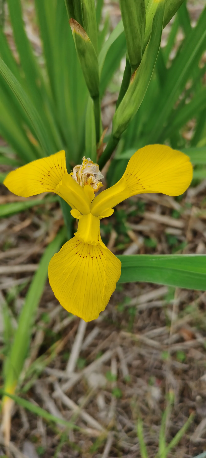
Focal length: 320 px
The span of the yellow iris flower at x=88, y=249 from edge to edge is 8.4 centimeters.
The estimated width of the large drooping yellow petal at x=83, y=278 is 3.4 centimeters.
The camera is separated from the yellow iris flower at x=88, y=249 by 16.3 centimeters.
